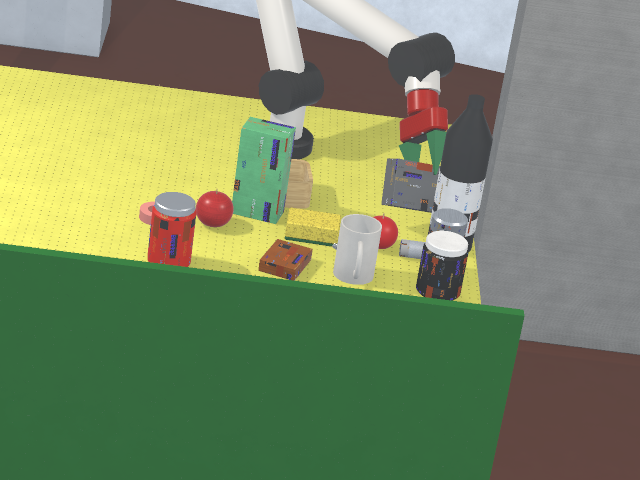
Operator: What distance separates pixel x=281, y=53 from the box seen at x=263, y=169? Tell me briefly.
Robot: Roughly 0.34 m.
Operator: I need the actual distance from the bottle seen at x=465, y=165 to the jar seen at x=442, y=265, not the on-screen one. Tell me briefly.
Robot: Looks like 0.23 m.
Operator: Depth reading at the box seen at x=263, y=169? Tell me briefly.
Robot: 3.62 m.
